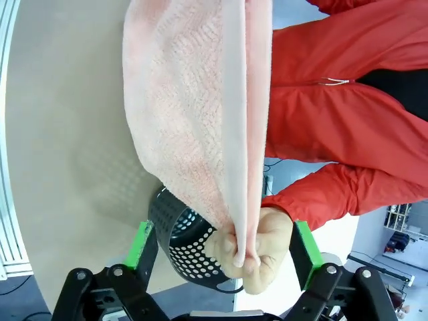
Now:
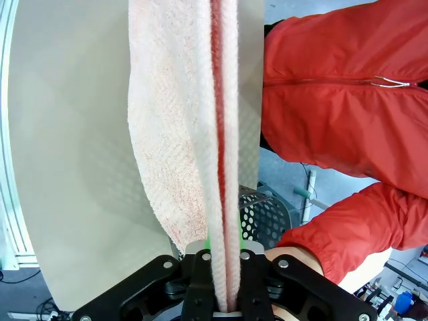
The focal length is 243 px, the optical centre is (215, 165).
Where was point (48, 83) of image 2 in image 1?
[43, 90]
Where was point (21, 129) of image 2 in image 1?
[16, 133]
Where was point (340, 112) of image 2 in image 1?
[294, 108]
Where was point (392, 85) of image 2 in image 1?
[335, 83]
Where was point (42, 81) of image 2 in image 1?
[37, 88]
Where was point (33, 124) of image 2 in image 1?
[28, 128]
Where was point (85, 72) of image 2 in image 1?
[76, 81]
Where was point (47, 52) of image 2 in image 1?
[42, 61]
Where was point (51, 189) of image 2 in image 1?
[45, 190]
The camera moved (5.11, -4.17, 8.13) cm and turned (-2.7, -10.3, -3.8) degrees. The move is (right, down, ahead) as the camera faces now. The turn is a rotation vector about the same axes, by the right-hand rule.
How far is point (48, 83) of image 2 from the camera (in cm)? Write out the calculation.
Same point in image 1: (43, 90)
Lens distortion: too large to triangulate
Estimated depth ~ 38.7 cm
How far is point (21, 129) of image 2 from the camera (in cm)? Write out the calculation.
Same point in image 1: (16, 133)
Lens distortion: too large to triangulate
Estimated depth ~ 38.1 cm
